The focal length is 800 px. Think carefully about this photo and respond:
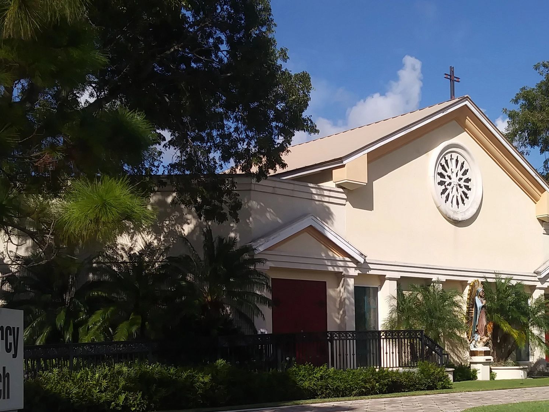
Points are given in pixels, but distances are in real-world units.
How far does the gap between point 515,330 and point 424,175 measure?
5.83m

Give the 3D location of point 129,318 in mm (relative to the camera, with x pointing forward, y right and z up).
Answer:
(18426, -3305, -2568)

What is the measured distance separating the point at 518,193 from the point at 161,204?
46.2ft

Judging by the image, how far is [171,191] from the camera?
21.8 m

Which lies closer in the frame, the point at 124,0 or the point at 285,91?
the point at 124,0

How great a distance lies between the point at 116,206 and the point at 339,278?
54.0ft

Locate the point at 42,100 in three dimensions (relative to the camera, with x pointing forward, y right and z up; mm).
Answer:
(12252, -3468, 1574)

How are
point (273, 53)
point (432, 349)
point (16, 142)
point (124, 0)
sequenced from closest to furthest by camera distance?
point (16, 142) < point (124, 0) < point (273, 53) < point (432, 349)

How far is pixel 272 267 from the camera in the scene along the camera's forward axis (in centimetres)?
2144

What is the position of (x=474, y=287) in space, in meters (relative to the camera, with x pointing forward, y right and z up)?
(25.13, 6.34, -2.58)

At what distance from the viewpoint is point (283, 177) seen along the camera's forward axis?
2438cm

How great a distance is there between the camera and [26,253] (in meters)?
20.9

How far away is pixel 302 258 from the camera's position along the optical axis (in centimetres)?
2199

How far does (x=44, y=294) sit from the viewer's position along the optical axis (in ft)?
63.3

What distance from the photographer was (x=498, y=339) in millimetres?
26526

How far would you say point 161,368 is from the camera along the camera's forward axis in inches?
661

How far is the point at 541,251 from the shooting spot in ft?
97.0

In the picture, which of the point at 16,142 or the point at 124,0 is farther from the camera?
the point at 124,0

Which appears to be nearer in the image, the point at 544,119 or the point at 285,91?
the point at 285,91

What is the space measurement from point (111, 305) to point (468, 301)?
39.2 feet

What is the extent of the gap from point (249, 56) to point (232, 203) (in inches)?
154

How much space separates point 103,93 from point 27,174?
9750mm

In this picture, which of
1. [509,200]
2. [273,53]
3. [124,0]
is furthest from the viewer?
[509,200]
